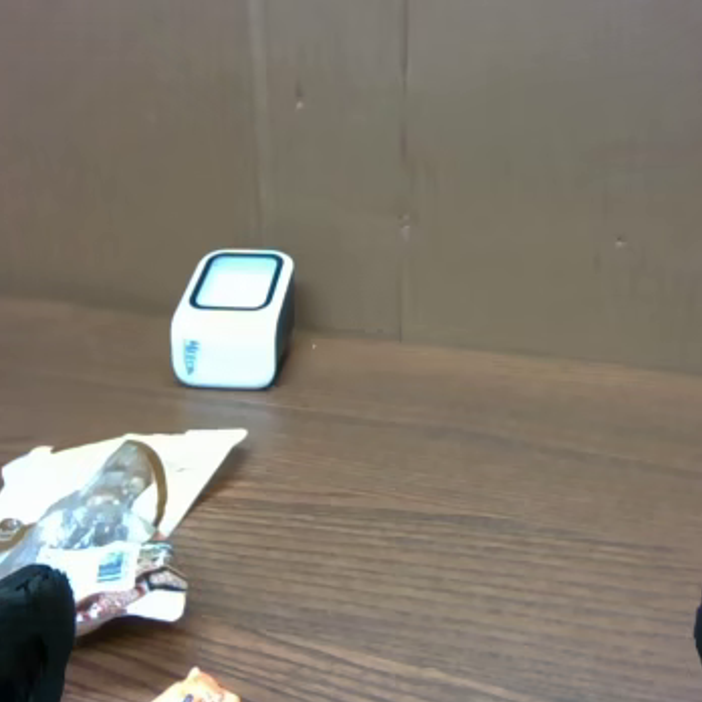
In this image, is the barcode @ x=109, y=565 less than 20 centimetres from the tips of the fingers? (Y/N)
N
